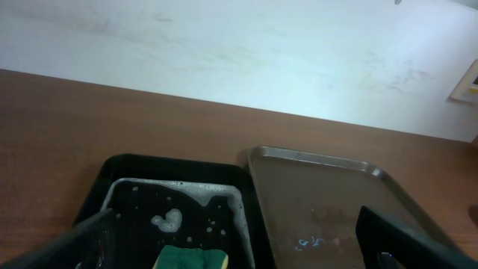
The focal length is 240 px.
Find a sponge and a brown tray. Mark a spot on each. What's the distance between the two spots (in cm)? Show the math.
Sponge: pixel (176, 258), depth ≈ 22.2 cm
Brown tray: pixel (314, 187), depth ≈ 42.0 cm
Difference in the image plane ≈ 18.9 cm
Depth difference = 42.0 - 22.2 = 19.8 cm
Distance = sqrt(difference in the image plane^2 + depth difference^2) = sqrt(18.9^2 + 19.8^2) = 27.4 cm
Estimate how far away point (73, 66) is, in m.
0.549
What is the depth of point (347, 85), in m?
0.651
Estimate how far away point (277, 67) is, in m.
0.606
